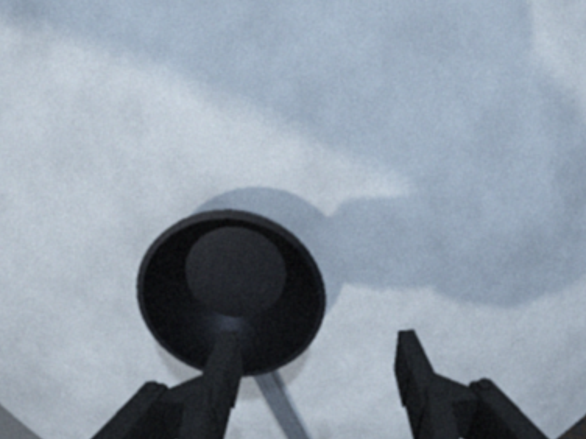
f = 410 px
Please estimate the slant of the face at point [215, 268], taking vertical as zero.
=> 90 degrees
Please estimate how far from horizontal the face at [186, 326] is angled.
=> 62 degrees
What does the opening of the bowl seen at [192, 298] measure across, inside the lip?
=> 10.4 centimeters
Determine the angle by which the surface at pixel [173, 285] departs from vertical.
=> 34 degrees
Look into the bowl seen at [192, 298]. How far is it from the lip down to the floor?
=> 3.8 centimeters
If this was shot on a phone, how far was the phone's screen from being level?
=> 18 degrees
